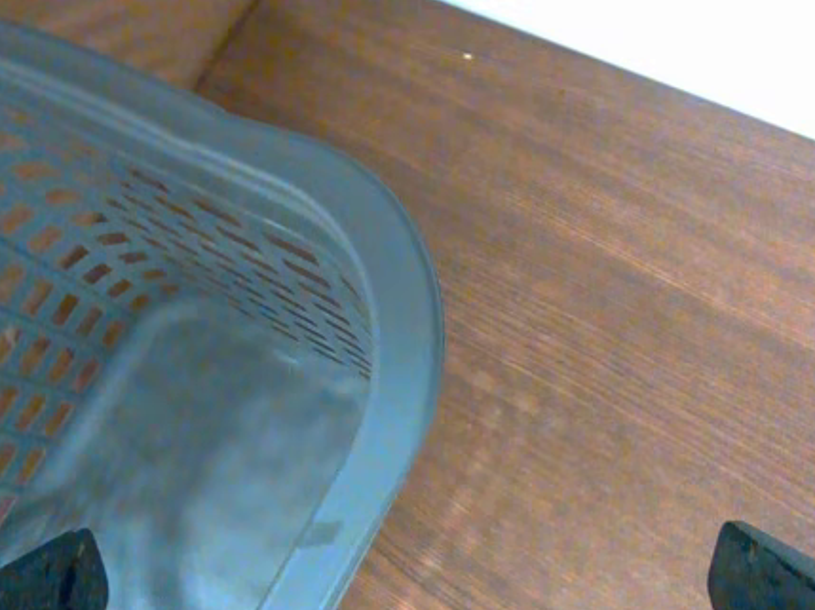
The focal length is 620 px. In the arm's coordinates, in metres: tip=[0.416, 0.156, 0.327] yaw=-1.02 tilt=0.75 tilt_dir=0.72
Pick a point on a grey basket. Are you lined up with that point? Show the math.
Grey basket: pixel (44, 198)
Where the gripper would land if lowered vertically: (489, 532)
Gap right in the picture ≈ -0.239 m
Gap up in the picture ≈ 0.181 m
Picture right, in the arm's axes = (cos(yaw), sin(yaw)) = (cos(-1.02), sin(-1.02)) = (0.523, -0.852)
Picture up, in the arm's axes = (-sin(yaw), cos(yaw)) = (0.852, 0.523)
Move = gap right × picture right + gap up × picture up = -0.239 × (0.523, -0.852) + 0.181 × (0.852, 0.523) = (0.029, 0.298) m
Target = tip + move = (0.416, 0.156) + (0.029, 0.298) = (0.445, 0.454) m
Length of the move = √(0.029² + 0.298²) = 0.299 m
Lined up (within 0.02 m)? 0.299 ≥ 0.02, so no
